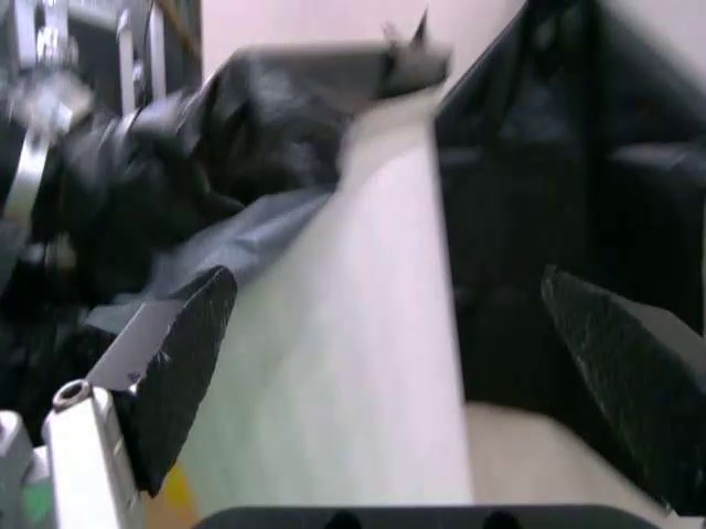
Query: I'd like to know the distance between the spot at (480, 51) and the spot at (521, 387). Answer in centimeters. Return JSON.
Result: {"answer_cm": 30.3}
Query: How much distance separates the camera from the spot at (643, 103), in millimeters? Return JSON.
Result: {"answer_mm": 304}
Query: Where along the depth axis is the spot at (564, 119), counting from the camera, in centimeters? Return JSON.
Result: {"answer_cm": 37.2}
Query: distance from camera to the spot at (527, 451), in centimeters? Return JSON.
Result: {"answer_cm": 43.2}
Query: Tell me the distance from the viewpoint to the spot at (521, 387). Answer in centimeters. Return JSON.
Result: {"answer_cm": 42.3}
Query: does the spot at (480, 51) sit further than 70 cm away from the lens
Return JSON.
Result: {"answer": false}
